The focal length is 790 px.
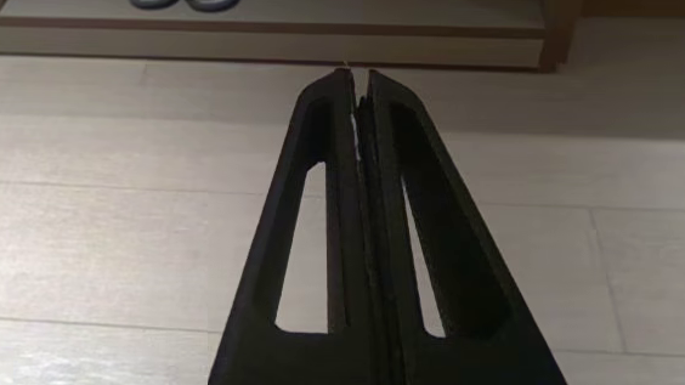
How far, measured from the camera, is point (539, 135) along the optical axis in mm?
1066

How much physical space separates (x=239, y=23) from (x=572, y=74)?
1.572 feet

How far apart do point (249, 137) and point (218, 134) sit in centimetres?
4.3

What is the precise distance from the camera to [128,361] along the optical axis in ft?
2.72

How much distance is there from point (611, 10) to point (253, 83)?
0.57 metres

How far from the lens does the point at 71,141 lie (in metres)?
1.03

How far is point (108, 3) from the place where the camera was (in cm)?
111.6

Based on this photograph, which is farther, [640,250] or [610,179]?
[610,179]

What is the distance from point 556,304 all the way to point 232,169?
421 mm

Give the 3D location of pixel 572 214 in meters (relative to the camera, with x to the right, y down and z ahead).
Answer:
(0.276, 0.024, 0.979)

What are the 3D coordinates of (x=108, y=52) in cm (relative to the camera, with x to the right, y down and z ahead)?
(-34.6, -20.7, 113.6)

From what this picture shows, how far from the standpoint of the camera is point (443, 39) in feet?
3.62

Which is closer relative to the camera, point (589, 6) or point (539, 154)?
point (539, 154)

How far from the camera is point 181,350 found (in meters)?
0.84

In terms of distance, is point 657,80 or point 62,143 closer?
point 62,143

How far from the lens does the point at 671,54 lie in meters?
1.18

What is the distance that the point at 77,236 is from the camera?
933mm
